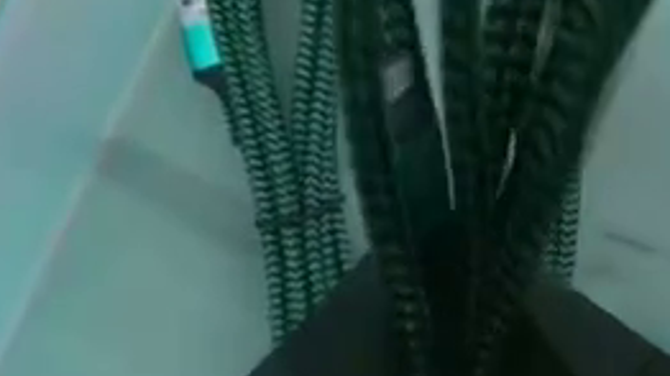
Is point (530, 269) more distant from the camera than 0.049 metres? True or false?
True.
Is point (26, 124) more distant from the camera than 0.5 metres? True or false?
False.
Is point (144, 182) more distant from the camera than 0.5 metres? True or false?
False.
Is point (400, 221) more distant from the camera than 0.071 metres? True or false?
True.
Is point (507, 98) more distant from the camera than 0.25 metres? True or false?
False.
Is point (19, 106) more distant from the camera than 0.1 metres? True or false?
True.
